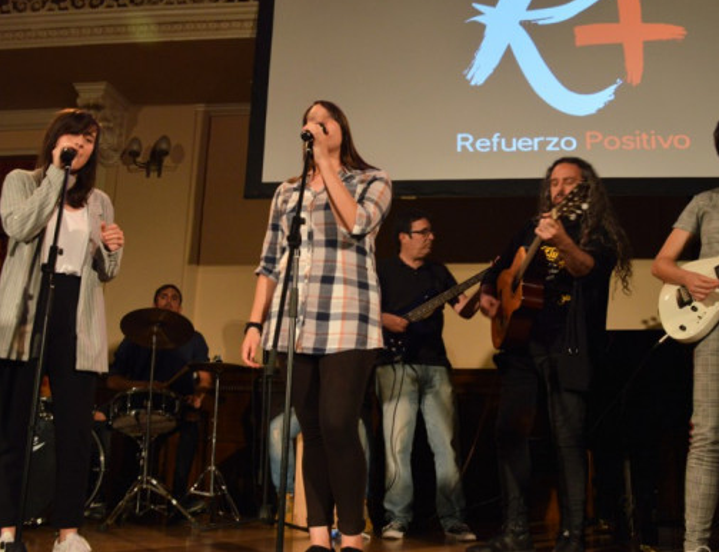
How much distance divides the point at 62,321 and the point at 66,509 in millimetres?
585

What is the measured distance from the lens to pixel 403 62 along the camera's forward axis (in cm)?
459

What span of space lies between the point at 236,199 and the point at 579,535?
13.6 feet

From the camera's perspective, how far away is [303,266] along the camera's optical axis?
93.7 inches

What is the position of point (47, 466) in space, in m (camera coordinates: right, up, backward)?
(-1.63, -1.00, -4.37)

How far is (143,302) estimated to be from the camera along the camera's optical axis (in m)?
6.27

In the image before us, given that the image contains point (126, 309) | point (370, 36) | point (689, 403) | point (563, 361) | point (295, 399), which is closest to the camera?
point (295, 399)

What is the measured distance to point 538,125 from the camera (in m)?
4.32

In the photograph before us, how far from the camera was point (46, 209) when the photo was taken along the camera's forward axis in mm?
2538

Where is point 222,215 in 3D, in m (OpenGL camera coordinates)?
(-1.07, 0.47, -6.48)

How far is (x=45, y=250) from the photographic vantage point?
2632 millimetres

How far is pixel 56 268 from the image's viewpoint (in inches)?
103

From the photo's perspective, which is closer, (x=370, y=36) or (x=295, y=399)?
(x=295, y=399)

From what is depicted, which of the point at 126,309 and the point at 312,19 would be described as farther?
the point at 126,309

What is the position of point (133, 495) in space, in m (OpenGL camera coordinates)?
(-1.30, -1.27, -4.81)

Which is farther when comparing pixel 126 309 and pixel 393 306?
pixel 126 309

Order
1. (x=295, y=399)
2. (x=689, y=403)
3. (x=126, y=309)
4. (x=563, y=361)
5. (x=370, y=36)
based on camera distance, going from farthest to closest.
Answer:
(x=126, y=309) → (x=370, y=36) → (x=689, y=403) → (x=563, y=361) → (x=295, y=399)

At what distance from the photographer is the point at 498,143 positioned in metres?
4.35

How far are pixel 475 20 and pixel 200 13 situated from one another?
6.58 ft

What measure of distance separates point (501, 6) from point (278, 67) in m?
1.29

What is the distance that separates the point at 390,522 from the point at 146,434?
5.20 ft

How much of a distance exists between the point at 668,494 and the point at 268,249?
339 cm

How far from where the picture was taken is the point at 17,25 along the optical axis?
579 centimetres
